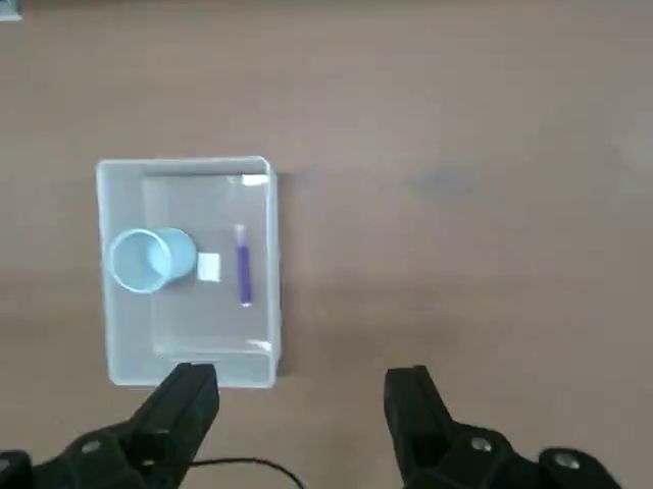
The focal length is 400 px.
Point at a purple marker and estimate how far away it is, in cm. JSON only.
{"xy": [241, 239], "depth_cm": 64.0}
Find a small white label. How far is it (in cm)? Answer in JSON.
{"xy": [207, 260], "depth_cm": 64.6}
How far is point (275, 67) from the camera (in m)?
0.615
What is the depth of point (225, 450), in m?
0.676
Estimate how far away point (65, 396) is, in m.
0.684
